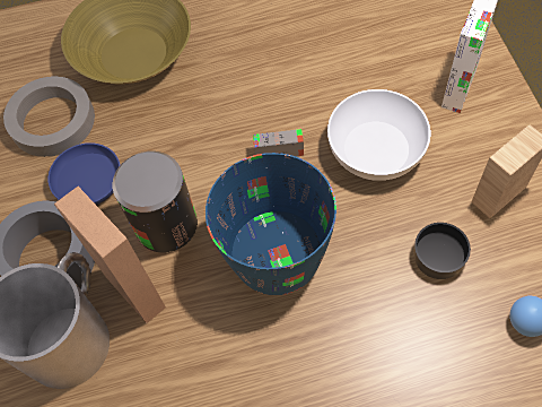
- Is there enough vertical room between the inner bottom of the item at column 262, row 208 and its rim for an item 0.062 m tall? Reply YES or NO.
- YES
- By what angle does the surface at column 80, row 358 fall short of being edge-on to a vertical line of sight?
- 1 degree
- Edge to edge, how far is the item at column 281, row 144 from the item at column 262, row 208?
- 0.070 m
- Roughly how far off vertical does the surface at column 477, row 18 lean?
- 90 degrees
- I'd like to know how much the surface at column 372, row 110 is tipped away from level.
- 54 degrees
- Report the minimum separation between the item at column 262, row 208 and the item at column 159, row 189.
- 0.033 m
